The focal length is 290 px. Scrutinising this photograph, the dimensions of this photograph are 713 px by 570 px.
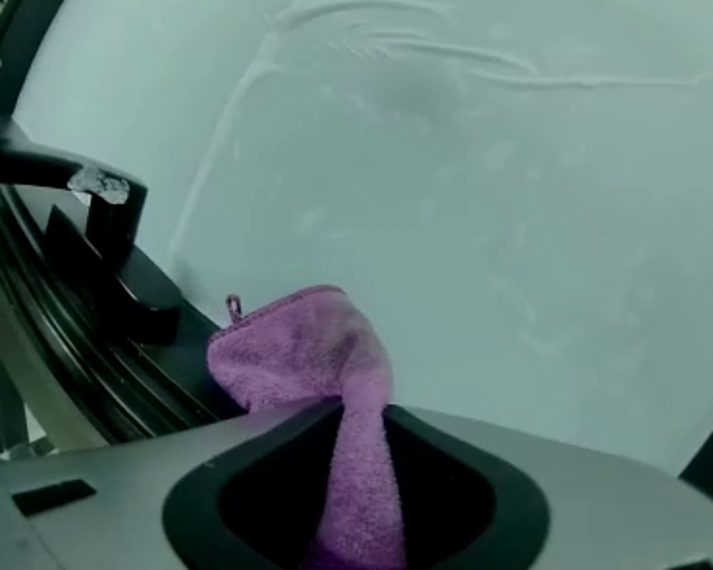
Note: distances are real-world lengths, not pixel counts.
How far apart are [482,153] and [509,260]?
0.175 feet

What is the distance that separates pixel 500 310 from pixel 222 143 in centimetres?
17.7

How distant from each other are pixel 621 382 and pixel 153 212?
11.95 inches

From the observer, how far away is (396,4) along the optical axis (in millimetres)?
114

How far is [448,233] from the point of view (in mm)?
132

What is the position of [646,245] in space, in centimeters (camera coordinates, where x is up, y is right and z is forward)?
(1.7, 14.8, 10.8)

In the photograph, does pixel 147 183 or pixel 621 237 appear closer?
pixel 621 237

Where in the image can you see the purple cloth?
[307,361]

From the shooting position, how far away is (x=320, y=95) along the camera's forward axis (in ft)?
0.434

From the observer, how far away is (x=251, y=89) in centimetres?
14.0

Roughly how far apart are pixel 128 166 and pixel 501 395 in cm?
28.0

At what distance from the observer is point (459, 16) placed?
108 mm

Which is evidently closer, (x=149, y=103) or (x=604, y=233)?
(x=604, y=233)

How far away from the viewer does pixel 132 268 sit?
0.136 meters

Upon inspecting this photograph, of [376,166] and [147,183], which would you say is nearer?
[376,166]

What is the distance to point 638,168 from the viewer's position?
0.102 m

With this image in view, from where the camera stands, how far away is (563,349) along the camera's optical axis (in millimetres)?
129

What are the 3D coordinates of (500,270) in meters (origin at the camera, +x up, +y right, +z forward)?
(0.006, 0.069, 0.130)
